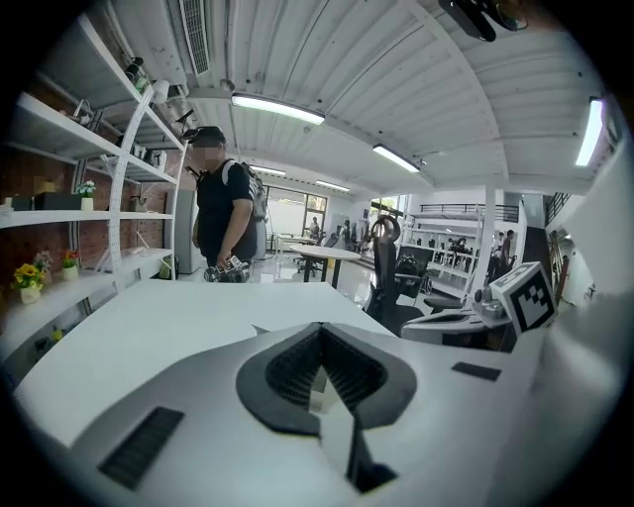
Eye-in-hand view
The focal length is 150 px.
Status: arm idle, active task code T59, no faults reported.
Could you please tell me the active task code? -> T59
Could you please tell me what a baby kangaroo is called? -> A joey
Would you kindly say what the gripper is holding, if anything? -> The gripper doesn't appear to be holding any object.
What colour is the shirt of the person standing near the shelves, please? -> The person's shirt is black.
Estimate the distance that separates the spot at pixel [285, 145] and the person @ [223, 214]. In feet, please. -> 10.1 ft.
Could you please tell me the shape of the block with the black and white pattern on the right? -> A cube
